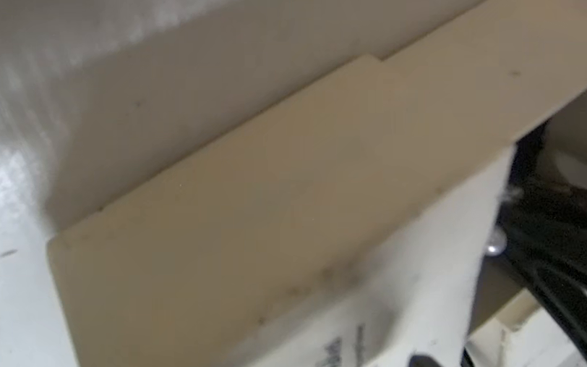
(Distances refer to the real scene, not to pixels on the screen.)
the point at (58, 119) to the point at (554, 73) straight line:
9.7 cm
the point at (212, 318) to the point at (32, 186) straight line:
3.9 cm
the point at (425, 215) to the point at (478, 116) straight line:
2.4 cm
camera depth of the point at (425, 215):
9.0 cm
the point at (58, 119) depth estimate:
7.7 cm
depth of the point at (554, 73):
10.7 cm
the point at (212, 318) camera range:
7.8 cm
